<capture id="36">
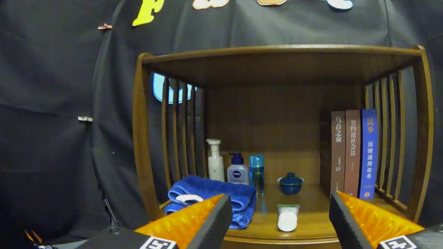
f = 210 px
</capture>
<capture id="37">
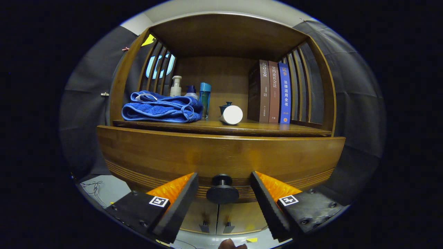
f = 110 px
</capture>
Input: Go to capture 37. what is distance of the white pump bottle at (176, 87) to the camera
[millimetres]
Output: About 368 millimetres.
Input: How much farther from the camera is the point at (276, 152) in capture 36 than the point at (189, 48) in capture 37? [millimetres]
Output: 276 millimetres.
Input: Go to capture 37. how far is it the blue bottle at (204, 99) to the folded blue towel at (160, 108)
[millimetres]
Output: About 201 millimetres.
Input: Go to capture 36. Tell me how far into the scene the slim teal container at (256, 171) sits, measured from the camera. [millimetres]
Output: About 531 millimetres.
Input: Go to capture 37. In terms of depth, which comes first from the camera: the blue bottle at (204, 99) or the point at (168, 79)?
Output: The blue bottle at (204, 99).
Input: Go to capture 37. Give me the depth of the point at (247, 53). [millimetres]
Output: About 412 millimetres.
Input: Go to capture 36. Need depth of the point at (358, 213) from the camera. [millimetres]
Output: About 93 millimetres.
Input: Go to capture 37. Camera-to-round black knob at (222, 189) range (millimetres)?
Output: About 103 millimetres.
